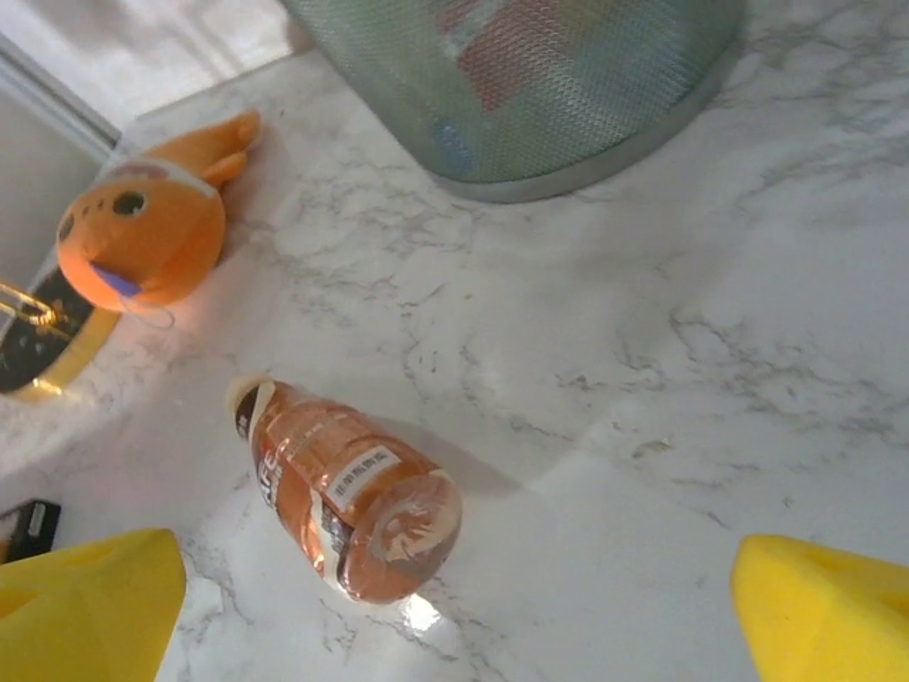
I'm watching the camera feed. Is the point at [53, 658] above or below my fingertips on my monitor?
Below

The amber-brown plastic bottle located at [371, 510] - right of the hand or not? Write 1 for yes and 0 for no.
0

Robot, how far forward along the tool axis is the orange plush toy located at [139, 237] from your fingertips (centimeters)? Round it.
29 cm

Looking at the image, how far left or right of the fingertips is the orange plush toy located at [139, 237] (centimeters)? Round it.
Left 21 cm

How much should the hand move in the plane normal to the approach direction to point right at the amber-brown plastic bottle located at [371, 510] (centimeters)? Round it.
Left 3 cm / down 6 cm

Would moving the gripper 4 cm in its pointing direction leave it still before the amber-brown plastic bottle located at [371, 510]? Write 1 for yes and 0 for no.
1

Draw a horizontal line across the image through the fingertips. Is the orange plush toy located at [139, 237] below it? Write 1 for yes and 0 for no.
0

